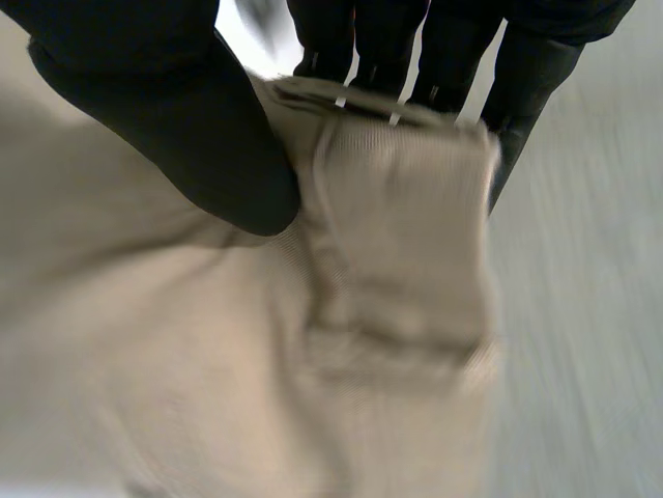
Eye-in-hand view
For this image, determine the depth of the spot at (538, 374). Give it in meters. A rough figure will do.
0.56 m
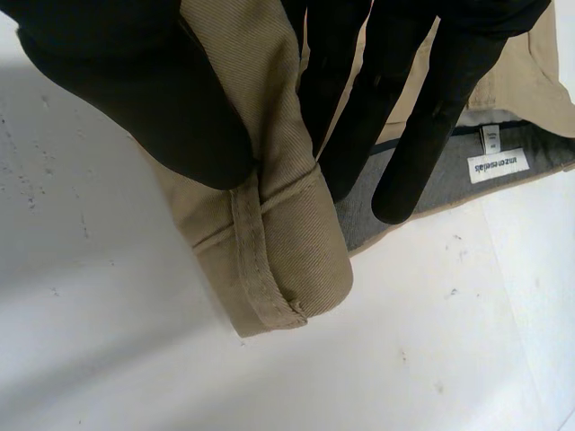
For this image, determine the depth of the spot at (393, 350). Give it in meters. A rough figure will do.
0.19 m
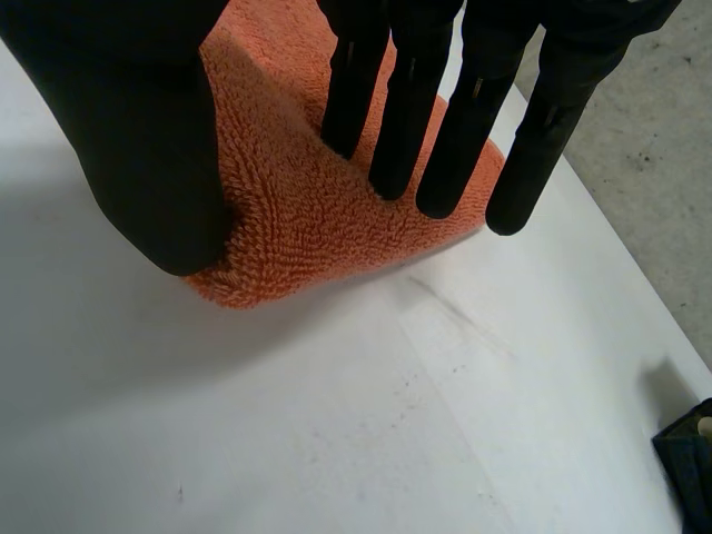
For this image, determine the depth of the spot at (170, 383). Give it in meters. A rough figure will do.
0.11 m
